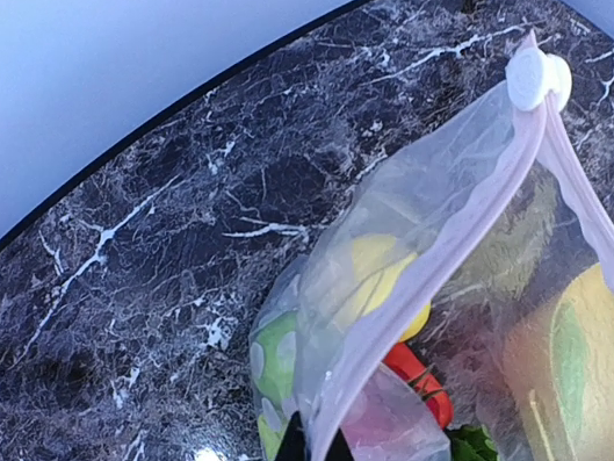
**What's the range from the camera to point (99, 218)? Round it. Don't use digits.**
Thirty-nine centimetres.

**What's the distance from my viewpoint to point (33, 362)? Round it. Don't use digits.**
Thirty-four centimetres.

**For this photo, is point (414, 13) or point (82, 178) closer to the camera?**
Point (82, 178).

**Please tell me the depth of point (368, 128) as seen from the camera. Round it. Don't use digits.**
Forty-one centimetres.

